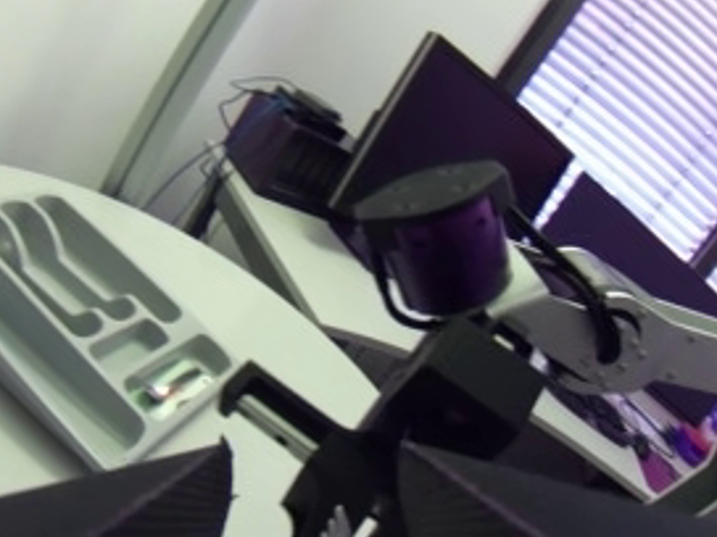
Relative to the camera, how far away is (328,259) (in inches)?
53.22

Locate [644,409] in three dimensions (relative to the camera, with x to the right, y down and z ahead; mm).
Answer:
(1082, 512, 2021)

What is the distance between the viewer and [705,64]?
214.0 cm

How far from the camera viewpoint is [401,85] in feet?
4.037

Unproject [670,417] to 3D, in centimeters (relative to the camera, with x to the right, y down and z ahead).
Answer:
(126.1, 57.4, 211.0)

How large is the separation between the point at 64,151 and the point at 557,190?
1.378m

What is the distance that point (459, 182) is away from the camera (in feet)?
0.849

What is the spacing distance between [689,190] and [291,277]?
6.392ft

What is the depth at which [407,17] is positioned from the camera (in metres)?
2.064

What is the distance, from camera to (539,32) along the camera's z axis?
7.134ft

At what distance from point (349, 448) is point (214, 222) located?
1.548m

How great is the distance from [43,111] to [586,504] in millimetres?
1152

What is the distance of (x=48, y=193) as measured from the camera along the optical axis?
71.9 centimetres

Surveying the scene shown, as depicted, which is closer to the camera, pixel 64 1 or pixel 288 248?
pixel 64 1

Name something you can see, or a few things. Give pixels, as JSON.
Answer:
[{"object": "organizer tray", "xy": [9, 346]}]

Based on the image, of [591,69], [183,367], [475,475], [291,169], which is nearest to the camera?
[475,475]

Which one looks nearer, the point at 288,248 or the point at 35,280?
the point at 35,280

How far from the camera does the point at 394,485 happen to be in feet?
0.734
